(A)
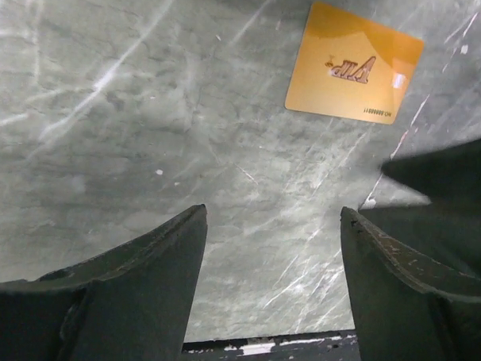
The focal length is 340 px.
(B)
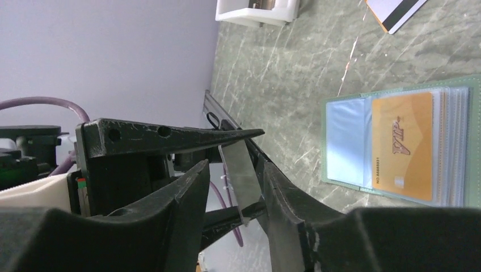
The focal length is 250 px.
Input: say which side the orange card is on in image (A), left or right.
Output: right
